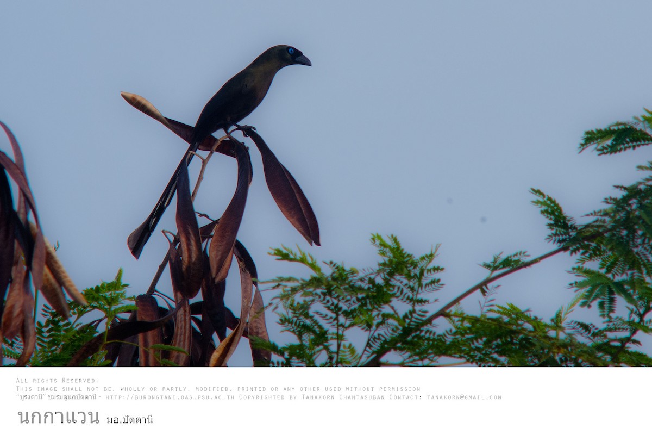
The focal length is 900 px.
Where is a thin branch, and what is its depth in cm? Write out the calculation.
Position in the image: (457, 300)
Opposite edges: (364, 365), (567, 245)
Apparent span = sqrt((567 - 364)^2 + (365 - 245)^2) = 236 px
Physical span: about 23.6 cm
Distance = focal length * physical span / apparent span = 900 * 23.6 / 236 = 90.0 cm
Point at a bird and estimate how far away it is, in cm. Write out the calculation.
Position in the image: (223, 119)
Opposite edges: (127, 244), (283, 45)
Apparent span = sqrt((283 - 127)^2 + (244 - 45)^2) = 253 px
Physical span: about 33.0 cm
Distance = focal length * physical span / apparent span = 900 * 33.0 / 253 = 117.4 cm
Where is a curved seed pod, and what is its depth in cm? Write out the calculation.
Position in the image: (230, 219)
Opposite edges: (215, 281), (245, 148)
Apparent span = sqrt((245 - 215)^2 + (281 - 148)^2) = 136 px
Physical span: about 15.3 cm
Distance = focal length * physical span / apparent span = 900 * 15.3 / 136 = 101.2 cm
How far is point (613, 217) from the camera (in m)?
0.916
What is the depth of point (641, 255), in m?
0.918
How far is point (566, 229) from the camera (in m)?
0.939
